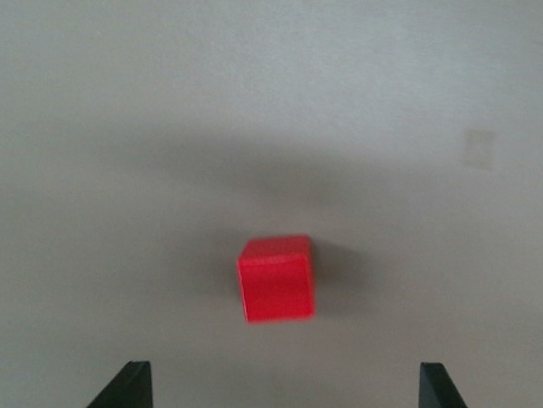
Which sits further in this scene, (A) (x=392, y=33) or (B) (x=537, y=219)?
(B) (x=537, y=219)

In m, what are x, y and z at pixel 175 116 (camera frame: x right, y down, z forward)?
(-0.069, -0.064, 0.339)

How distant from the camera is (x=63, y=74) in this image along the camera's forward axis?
13.38 inches

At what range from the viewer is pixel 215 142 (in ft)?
1.119

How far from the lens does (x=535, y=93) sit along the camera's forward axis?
309 mm

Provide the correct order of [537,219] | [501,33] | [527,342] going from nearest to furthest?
[501,33]
[537,219]
[527,342]

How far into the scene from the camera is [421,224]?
34.0 centimetres

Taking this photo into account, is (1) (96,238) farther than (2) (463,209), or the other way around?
(1) (96,238)

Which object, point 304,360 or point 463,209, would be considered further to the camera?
point 304,360

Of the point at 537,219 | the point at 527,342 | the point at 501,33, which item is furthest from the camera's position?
the point at 527,342

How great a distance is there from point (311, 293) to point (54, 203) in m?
0.209

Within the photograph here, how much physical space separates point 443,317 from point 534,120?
0.167 m

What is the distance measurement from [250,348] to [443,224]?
18.6 centimetres

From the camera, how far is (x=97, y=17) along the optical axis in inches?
12.90

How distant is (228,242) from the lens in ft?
1.176

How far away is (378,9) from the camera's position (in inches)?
12.10

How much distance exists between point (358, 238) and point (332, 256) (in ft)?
0.081

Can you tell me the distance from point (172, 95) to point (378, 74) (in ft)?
0.487

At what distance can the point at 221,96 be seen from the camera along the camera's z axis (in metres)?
0.332

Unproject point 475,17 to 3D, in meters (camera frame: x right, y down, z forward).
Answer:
(0.142, -0.130, 0.302)

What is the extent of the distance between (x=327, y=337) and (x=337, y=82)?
20.1 centimetres

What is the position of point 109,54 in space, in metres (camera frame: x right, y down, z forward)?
(-0.114, -0.106, 0.333)

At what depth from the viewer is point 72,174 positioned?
357mm
